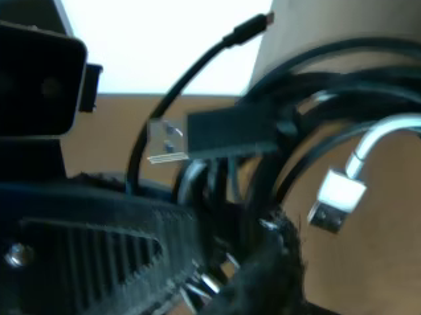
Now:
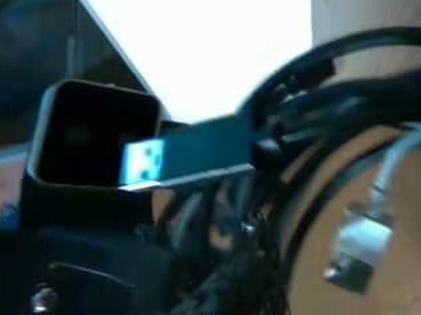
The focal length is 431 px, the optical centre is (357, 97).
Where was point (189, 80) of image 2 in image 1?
[122, 43]
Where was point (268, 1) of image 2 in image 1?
out of view
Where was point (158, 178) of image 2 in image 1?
moved
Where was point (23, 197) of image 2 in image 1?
moved
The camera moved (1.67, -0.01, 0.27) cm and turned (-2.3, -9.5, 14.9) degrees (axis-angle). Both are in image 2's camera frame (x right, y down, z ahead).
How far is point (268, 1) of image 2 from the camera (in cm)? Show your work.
In image 1: out of view, so can't triangulate
Estimated depth ≈ 77.3 cm
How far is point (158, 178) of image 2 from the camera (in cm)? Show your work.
In image 1: it moved, so can't triangulate
Estimated depth ≈ 11.3 cm
